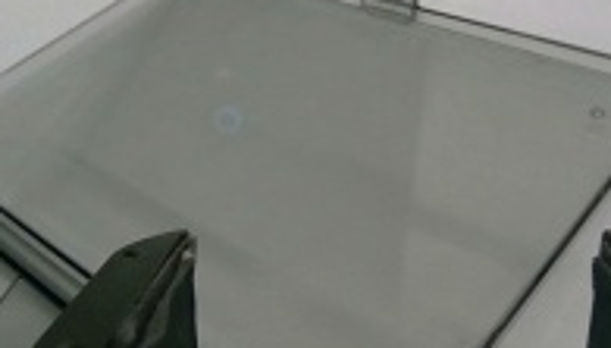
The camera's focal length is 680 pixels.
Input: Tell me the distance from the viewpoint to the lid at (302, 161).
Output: 0.199 metres
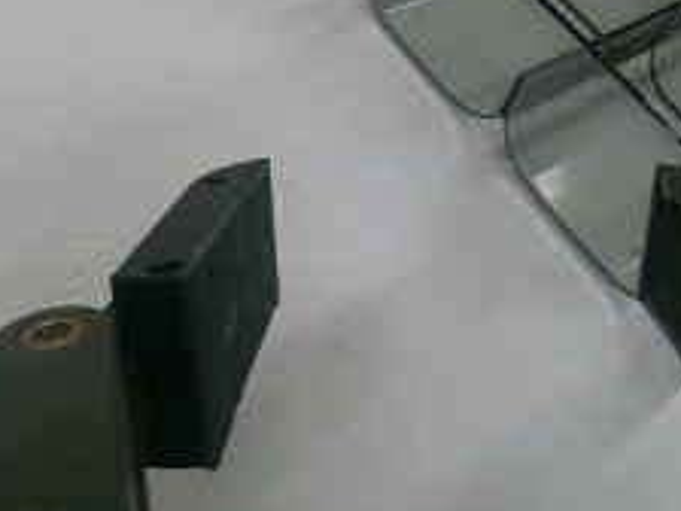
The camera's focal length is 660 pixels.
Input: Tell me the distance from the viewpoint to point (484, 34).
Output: 0.149 metres
